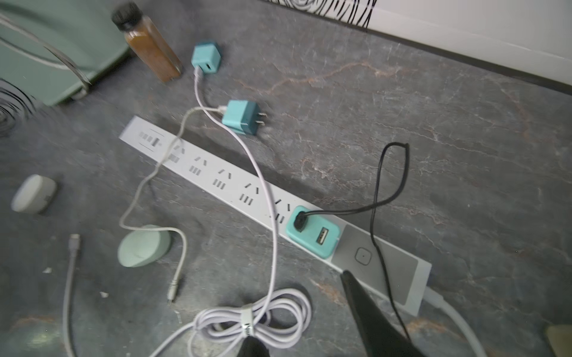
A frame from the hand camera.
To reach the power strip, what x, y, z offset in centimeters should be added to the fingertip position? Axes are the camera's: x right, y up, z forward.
(-5.9, 4.4, 13.7)
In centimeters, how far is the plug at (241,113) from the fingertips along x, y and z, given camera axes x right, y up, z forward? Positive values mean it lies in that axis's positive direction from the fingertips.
(-4.9, 12.2, 14.2)
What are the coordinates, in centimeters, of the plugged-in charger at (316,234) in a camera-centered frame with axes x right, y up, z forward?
(3.0, -4.6, 17.5)
